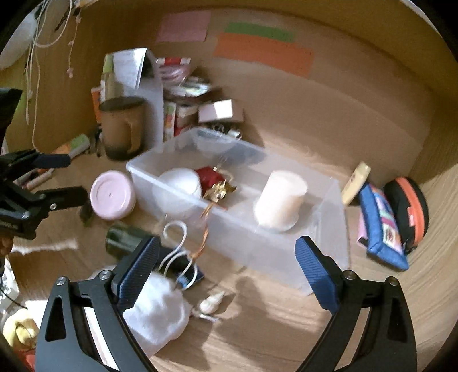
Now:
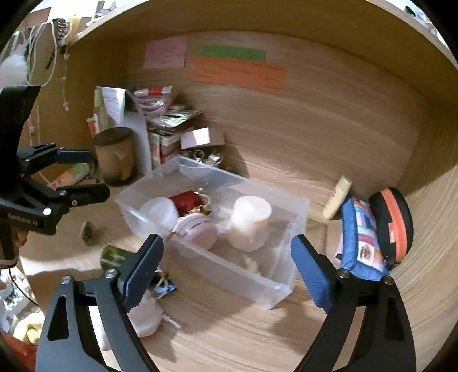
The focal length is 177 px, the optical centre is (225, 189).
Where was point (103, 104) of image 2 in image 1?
[113, 71]
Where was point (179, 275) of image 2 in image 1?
[206, 260]
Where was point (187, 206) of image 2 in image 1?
[209, 181]
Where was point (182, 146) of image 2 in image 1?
[200, 120]
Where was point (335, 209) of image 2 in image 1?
[354, 194]
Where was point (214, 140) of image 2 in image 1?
[235, 114]
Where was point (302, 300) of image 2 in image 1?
hidden
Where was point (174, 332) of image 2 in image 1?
[206, 332]
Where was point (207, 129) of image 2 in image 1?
[230, 102]
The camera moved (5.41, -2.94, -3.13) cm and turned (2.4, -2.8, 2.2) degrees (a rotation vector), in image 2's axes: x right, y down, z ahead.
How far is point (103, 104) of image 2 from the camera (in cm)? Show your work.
In image 1: (113, 71)
Lens distortion: too large to triangulate
Depth: about 30.9 cm
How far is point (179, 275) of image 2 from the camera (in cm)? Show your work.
In image 1: (206, 260)
Lens distortion: too large to triangulate
Depth: about 22.2 cm
